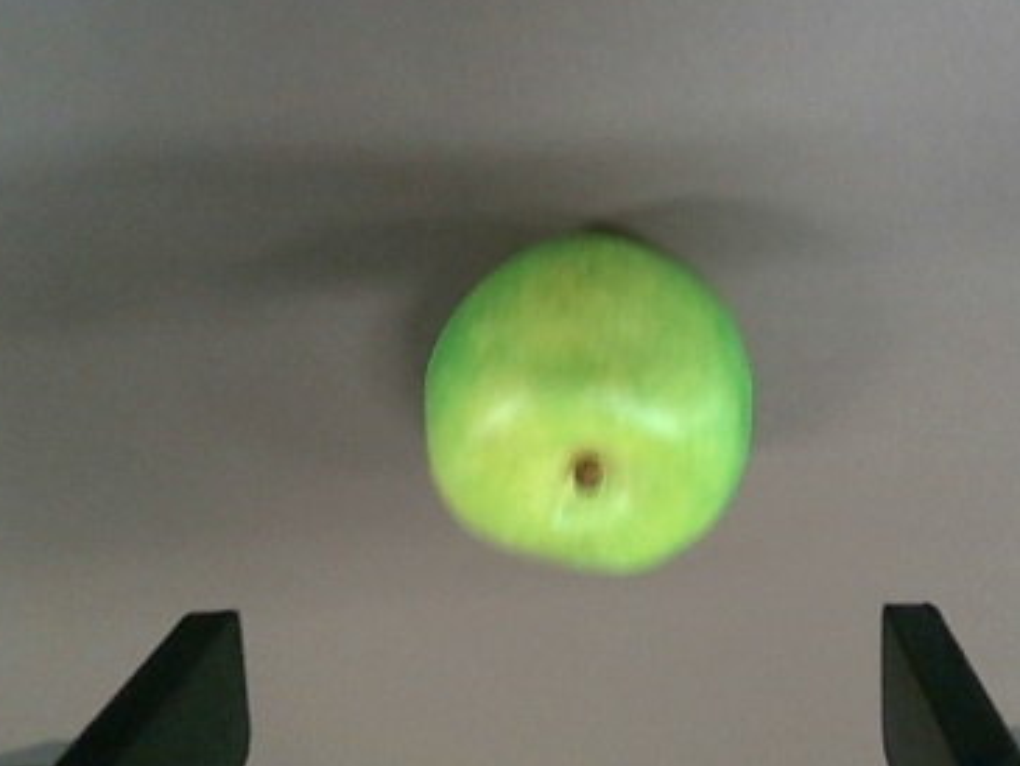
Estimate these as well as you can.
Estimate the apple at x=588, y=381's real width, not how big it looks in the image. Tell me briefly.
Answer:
It's about 7.6 centimeters across.
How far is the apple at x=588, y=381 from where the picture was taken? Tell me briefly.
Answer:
Roughly 23.8 centimeters.
